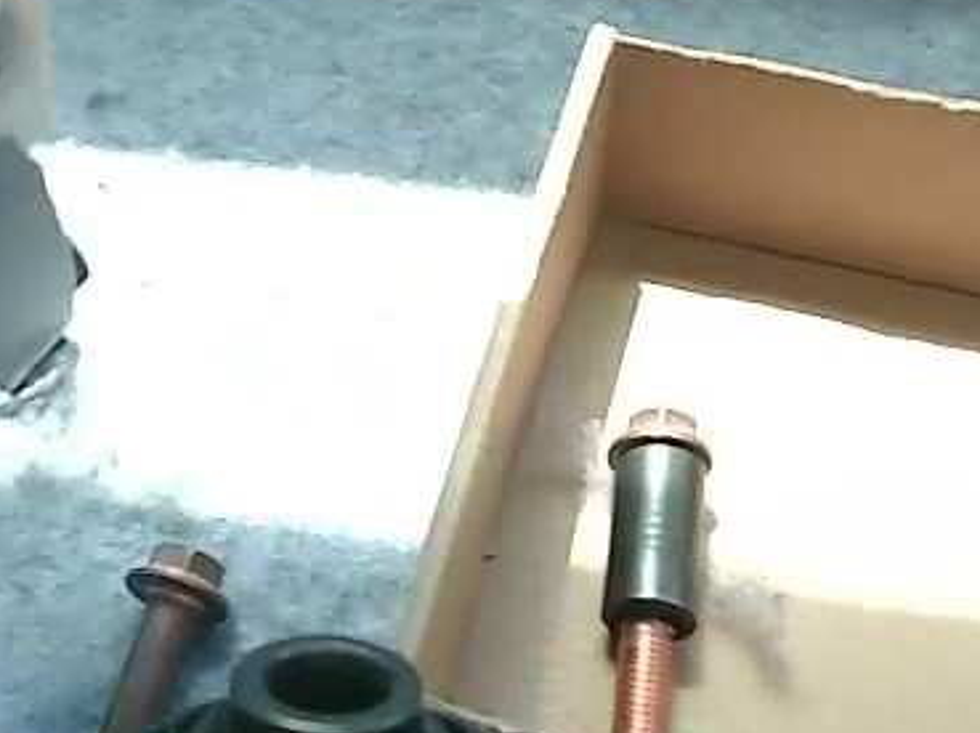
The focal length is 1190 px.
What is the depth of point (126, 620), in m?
0.233
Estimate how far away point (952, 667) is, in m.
0.227
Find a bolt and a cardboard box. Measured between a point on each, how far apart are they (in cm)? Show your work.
Bolt: pixel (657, 458), depth ≈ 23.0 cm
Cardboard box: pixel (917, 306), depth ≈ 27.3 cm
Difference across the image ≈ 7.7 cm
Depth difference = 27.3 - 23.0 = 4.3 cm
Total distance = √(difference across the image² + depth difference²) = √(7.7² + 4.3²) = 8.8 cm
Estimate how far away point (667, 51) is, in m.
0.246
